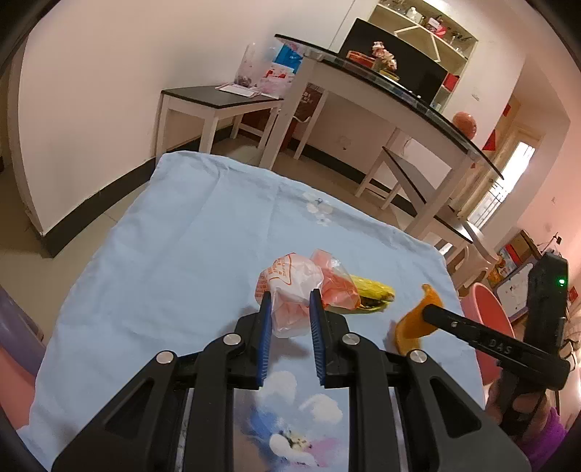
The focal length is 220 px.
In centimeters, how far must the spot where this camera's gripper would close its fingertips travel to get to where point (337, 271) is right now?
4.2

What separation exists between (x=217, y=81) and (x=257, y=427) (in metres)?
1.443

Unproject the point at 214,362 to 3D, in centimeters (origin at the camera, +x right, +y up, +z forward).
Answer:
(-2.4, -3.9, 6.1)

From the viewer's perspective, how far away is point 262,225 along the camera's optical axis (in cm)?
26.7

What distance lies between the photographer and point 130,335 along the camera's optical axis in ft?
0.406

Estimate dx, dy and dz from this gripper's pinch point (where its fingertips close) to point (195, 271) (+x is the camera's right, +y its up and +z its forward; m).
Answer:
(-0.087, 0.005, 0.058)

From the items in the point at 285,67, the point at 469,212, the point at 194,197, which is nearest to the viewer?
the point at 194,197

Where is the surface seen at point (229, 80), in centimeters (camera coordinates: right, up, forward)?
(-39.4, 100.8, 112.1)

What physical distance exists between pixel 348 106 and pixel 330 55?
4.452ft

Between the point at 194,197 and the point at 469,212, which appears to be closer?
the point at 194,197

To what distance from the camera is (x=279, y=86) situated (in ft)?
4.121

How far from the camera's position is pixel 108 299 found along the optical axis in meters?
0.130

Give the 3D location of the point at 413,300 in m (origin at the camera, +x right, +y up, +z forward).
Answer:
(0.176, -0.088, 0.281)

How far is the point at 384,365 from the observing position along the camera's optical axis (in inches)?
2.50

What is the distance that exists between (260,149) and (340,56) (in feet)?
4.304

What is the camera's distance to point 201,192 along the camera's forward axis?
25.5cm

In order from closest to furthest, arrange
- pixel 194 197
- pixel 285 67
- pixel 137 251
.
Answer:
1. pixel 137 251
2. pixel 194 197
3. pixel 285 67

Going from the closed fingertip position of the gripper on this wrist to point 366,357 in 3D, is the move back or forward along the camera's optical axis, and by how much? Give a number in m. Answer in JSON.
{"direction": "back", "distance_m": 0.068}

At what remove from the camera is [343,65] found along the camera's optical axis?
45.8 cm

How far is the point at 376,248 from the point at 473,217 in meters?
3.466

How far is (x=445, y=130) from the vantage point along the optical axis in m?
0.495

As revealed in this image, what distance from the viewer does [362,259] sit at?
30.1 cm

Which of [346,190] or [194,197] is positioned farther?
[346,190]

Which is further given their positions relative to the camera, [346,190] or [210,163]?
[346,190]

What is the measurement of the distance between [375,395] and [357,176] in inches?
78.36

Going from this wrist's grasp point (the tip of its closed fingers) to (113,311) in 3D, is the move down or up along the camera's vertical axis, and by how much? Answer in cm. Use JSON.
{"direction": "down", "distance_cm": 2.2}

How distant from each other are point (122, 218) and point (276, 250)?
17.5 centimetres
